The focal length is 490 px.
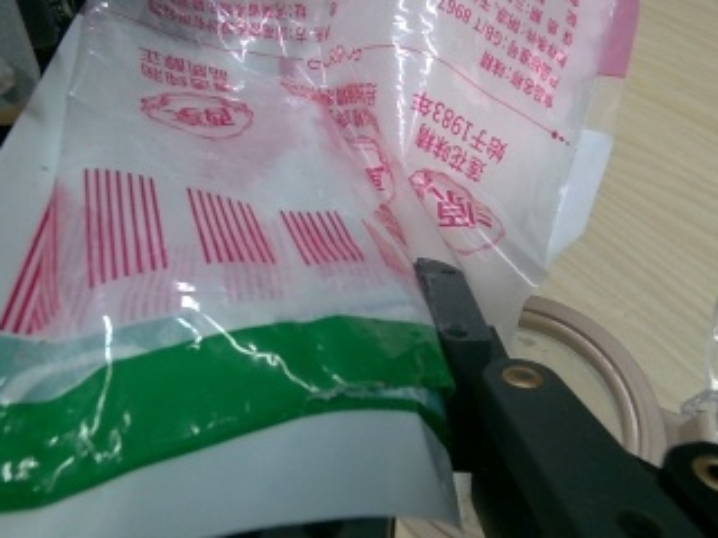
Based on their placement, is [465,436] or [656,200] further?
[656,200]

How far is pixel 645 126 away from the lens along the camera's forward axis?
12.26 inches

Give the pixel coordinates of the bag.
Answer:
(234, 258)

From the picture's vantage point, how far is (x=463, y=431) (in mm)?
78

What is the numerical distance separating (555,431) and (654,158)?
296 mm

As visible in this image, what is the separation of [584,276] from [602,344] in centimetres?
12.9

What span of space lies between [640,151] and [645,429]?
249mm

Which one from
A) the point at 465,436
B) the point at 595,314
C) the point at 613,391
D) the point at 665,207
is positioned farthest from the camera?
the point at 665,207

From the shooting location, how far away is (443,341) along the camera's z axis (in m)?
0.081

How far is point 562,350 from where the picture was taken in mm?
145

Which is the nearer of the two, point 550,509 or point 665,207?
point 550,509

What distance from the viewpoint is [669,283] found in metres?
0.244

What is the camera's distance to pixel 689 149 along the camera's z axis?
294 millimetres

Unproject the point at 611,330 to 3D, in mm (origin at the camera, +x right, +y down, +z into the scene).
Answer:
(124, 30, 235)

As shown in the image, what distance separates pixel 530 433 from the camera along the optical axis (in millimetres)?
61

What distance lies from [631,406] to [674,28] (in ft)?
1.228

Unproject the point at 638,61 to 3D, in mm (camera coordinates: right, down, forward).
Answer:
(206, -153, 351)

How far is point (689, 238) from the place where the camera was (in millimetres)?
257
